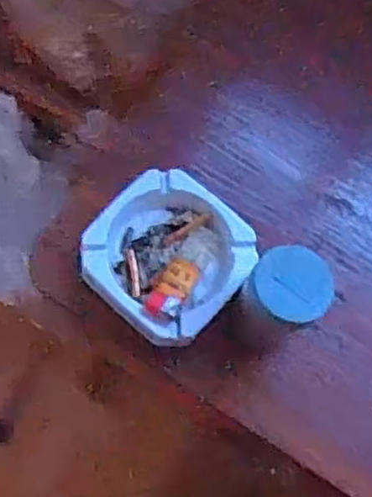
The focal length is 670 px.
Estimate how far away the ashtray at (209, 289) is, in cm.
47.8
